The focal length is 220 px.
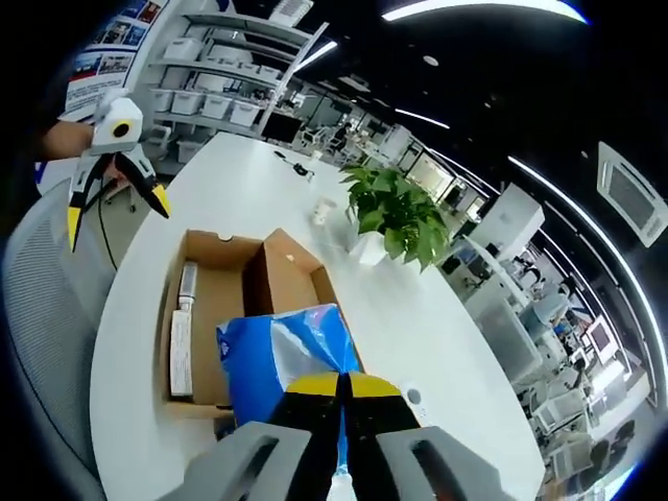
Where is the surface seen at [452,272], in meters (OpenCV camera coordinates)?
(2.074, 0.068, 3.869)

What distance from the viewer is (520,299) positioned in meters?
2.377

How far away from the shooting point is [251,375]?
4.51 inches

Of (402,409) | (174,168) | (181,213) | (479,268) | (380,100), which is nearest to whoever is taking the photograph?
(402,409)

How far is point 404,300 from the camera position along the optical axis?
26.84 inches

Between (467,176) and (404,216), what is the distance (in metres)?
6.644

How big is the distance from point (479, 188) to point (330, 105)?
198.57 inches

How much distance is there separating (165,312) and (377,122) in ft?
24.399

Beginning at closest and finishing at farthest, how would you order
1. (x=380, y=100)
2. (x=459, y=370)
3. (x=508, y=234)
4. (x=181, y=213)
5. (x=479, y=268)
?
1. (x=181, y=213)
2. (x=459, y=370)
3. (x=479, y=268)
4. (x=508, y=234)
5. (x=380, y=100)

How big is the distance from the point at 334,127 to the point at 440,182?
3669 mm

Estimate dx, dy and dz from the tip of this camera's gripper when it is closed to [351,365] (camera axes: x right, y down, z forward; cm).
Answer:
(-0.7, 0.5, 0.1)

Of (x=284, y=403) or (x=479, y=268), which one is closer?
(x=284, y=403)

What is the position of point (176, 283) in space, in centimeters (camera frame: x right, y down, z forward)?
(-26.0, 2.2, 27.2)

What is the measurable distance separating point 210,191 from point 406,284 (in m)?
0.739

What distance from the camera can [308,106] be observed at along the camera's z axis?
5.051 m

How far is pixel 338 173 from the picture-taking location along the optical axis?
1.551m

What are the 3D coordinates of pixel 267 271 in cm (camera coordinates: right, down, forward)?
(-12.3, 0.4, 34.3)

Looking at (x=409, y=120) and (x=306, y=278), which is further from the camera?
(x=409, y=120)

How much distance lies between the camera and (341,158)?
227.87 inches

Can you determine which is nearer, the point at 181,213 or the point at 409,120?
the point at 181,213

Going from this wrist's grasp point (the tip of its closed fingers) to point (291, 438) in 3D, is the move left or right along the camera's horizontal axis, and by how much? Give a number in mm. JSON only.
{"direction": "left", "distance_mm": 27}

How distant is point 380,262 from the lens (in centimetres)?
78.9

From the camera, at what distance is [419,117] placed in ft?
15.512

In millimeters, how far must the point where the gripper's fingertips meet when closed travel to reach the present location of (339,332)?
27

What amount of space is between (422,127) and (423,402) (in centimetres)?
701.2

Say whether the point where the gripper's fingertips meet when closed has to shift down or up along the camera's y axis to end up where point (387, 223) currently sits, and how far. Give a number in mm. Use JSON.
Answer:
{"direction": "up", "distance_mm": 177}

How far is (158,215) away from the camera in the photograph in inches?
15.48
